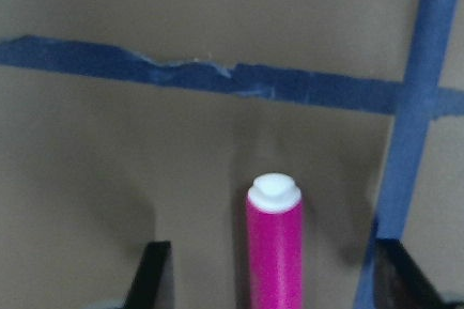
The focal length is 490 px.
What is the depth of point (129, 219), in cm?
15.3
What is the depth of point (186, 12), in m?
0.13
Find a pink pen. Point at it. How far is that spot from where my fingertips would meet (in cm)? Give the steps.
Where the fingertips would meet: pixel (272, 268), depth: about 16.0 cm
Pink pen: pixel (274, 197), depth: about 14.0 cm
Ahead = object depth - fingertip depth = 14.0 - 16.0 = -2.0 cm
Right of the fingertips: about -0.1 cm
Down from the fingertips: about -2.8 cm
Total distance = sqrt(ahead^2 + right^2 + down^2) = sqrt((-2.0)^2 + (-0.1)^2 + (-2.8)^2) = 3.4 cm
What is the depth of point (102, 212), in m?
0.15
